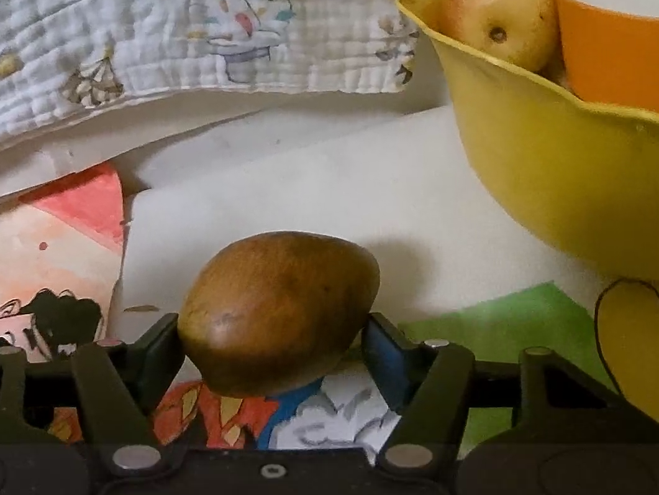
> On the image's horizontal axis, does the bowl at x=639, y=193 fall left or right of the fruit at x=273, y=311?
Right
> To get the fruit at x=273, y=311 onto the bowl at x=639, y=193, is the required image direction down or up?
Up
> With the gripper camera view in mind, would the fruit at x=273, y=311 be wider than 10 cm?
No
